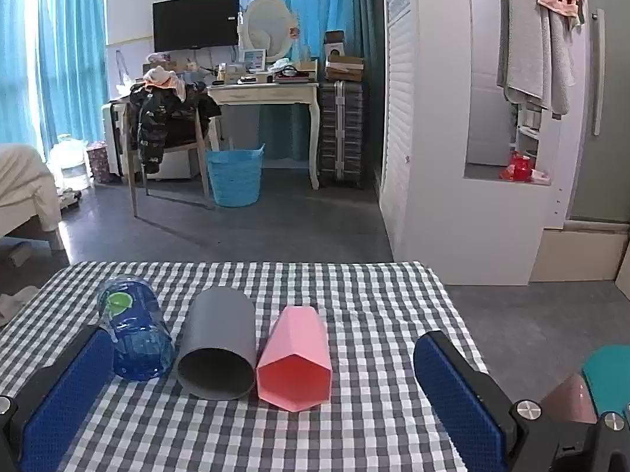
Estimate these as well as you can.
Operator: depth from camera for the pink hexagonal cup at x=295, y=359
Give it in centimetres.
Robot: 27.2 cm
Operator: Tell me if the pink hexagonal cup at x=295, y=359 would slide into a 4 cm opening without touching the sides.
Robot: no
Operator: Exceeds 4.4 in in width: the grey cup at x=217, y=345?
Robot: no
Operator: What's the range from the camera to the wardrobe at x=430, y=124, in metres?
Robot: 1.067 m
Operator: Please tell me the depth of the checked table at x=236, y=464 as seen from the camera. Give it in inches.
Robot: 9.5 in
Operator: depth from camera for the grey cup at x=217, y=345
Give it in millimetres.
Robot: 281 mm
